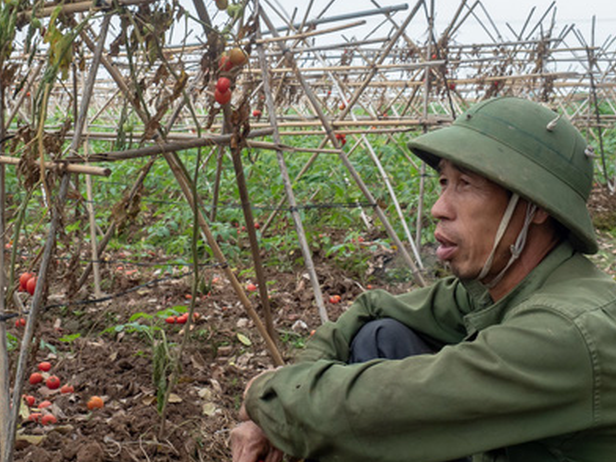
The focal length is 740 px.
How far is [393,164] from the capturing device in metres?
9.96

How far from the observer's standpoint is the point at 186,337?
118 inches

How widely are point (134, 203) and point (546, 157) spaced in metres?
1.32

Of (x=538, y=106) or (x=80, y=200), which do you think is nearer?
(x=538, y=106)

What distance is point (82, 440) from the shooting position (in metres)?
3.06

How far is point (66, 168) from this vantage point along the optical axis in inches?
83.7

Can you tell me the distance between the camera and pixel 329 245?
662 centimetres

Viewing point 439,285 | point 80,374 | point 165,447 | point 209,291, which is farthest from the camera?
point 209,291

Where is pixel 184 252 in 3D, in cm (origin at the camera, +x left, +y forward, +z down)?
(100, 592, 17)

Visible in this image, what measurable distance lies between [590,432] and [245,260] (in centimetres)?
452

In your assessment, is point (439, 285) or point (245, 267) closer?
point (439, 285)

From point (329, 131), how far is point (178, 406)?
1.87 metres

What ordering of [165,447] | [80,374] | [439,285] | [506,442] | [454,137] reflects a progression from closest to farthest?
[506,442] → [454,137] → [439,285] → [165,447] → [80,374]

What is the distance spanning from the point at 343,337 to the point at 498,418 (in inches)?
29.6

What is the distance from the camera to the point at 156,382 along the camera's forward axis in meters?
3.24

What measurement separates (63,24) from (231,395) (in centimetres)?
212

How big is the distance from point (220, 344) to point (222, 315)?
47 cm

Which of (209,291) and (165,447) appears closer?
(165,447)

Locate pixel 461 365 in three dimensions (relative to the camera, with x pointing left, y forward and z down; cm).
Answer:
(-31, 159, 28)

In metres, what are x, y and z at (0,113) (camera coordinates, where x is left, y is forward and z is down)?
(1.03, 2.40, -0.39)

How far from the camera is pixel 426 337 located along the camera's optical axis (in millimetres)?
2297

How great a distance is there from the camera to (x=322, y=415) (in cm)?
169

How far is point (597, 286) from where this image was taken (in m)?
1.76
